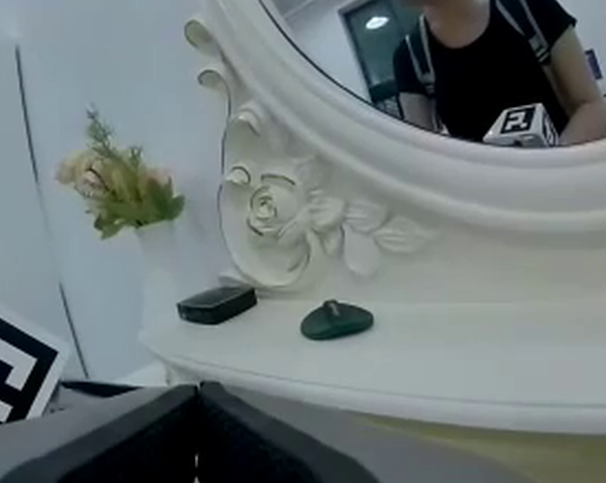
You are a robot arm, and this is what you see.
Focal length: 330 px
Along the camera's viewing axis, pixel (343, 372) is 19.9 cm out.
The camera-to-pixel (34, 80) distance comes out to 80.8 cm.
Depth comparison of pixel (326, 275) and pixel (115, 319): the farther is pixel (115, 319).
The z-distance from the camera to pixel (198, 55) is 32.8 cm.
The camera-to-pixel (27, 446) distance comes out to 5.2 cm.
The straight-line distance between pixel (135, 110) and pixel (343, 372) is 50.8 cm.
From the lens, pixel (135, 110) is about 48.0 cm away.
